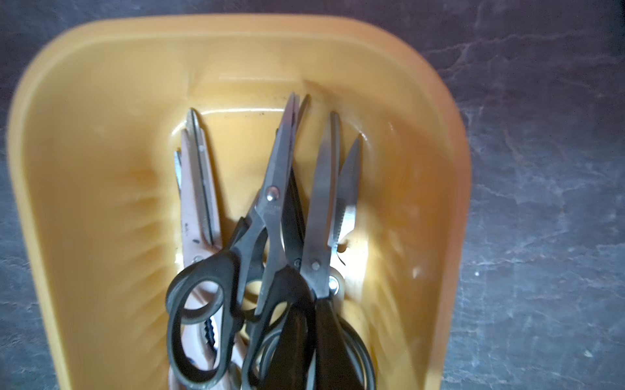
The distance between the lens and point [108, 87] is 9.0 cm.
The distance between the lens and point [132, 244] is 12.8 cm.
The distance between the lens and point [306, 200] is 13.9 cm.
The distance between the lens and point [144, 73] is 9.1 cm.
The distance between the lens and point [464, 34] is 11.7 cm.
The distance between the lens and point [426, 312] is 8.3 cm.
